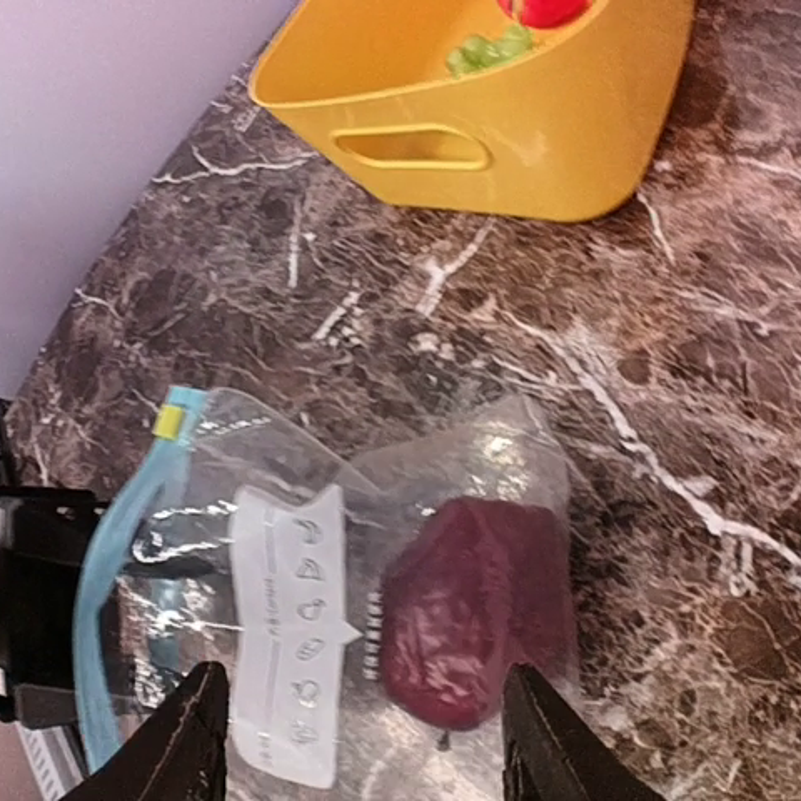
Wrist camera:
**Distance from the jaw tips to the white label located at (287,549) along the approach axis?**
7.4 cm

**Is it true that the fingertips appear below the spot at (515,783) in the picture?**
no

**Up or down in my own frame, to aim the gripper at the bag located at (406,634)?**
down

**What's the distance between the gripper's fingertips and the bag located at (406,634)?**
7.9 cm

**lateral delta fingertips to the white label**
left 2.4 cm

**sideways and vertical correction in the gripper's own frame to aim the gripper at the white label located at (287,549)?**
left 2.4 cm, down 2.9 cm

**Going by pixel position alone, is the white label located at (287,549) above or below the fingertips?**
above

